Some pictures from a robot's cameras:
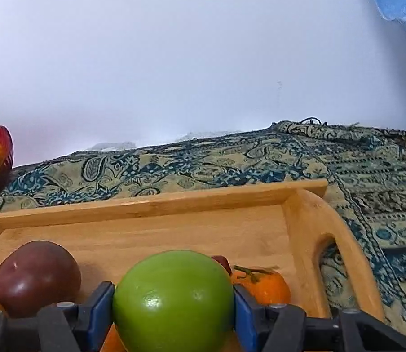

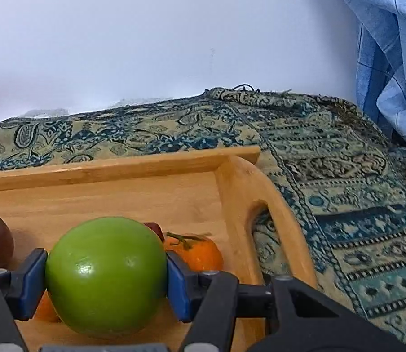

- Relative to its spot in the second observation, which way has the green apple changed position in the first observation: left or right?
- right
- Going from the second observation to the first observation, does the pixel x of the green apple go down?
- no
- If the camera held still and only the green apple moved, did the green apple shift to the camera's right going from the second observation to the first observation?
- yes
